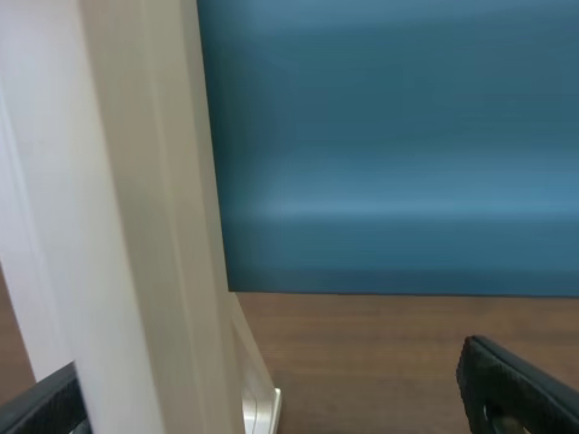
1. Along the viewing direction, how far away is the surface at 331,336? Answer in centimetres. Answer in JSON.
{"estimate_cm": 34.8}
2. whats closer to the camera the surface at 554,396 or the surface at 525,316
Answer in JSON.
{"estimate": "surface at 554,396"}
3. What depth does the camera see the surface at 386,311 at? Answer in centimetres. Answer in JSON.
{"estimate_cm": 36.6}
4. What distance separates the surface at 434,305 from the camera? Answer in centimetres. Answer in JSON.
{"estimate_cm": 36.5}
